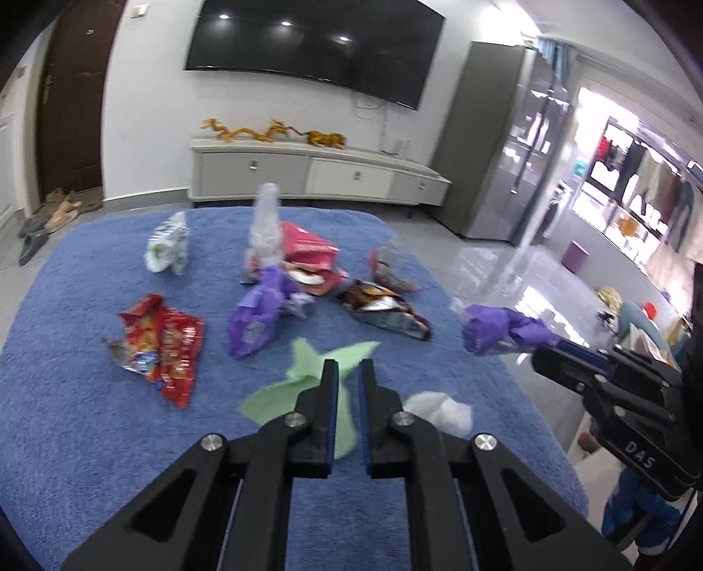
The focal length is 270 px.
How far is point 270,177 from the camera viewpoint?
129.0 centimetres

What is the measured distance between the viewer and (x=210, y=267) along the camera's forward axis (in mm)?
282

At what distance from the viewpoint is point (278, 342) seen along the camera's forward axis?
9.11 inches

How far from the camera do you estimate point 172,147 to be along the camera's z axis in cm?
109.6

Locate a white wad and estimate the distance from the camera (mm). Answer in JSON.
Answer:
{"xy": [440, 411], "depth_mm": 171}

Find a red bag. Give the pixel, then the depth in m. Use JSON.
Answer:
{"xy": [308, 253], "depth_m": 0.298}

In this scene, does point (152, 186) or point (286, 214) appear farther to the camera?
point (152, 186)

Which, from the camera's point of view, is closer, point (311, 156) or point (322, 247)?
point (322, 247)

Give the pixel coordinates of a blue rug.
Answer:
[88,422]

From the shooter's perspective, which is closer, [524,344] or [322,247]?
[524,344]

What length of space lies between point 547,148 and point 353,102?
1.792 meters

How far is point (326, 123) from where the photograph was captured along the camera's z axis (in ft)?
4.785

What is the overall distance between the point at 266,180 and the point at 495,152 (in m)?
1.574

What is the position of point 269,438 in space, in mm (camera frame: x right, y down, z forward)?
(-24, 44, 72)

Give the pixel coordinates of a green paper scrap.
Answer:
[303, 382]

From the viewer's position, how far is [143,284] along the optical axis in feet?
0.765

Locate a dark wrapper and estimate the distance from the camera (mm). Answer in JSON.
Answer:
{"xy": [382, 308], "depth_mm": 250}

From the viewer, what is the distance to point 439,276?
1.405 meters

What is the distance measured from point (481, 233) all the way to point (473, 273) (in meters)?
0.678

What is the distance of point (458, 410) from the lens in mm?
169

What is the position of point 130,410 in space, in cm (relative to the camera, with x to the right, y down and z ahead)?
(-16.4, 8.7, 13.9)

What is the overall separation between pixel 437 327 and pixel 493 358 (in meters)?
0.080

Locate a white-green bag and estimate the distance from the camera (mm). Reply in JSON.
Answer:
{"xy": [167, 248], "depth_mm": 227}
